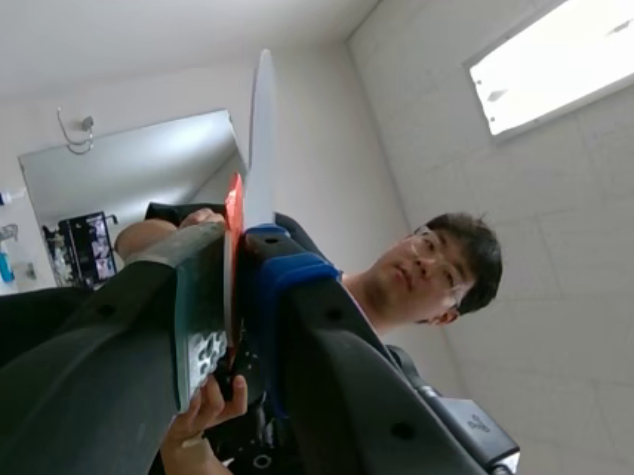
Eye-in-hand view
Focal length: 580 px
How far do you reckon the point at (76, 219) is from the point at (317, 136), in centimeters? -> approx 120.5 centimeters
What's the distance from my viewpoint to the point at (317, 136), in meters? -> That's 2.649 meters.
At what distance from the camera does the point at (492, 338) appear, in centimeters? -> The camera is 249.5 centimeters from the point at (492, 338).
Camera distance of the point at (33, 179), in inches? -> 95.8 inches or so.
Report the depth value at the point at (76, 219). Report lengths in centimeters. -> 270.0 centimeters, roughly.
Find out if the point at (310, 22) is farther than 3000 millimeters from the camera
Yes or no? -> No.
